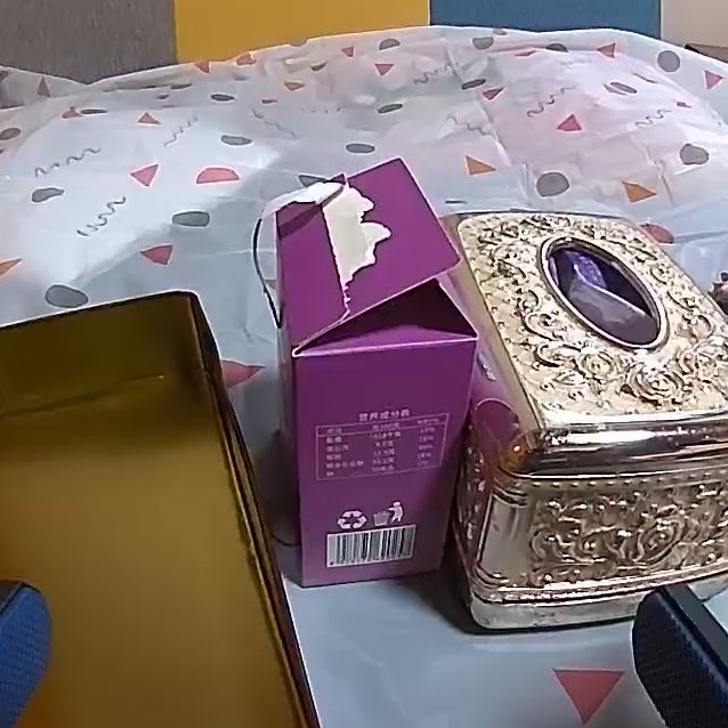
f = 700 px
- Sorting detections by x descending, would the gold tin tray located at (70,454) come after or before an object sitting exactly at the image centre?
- After.
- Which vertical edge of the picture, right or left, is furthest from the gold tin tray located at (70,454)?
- Right.
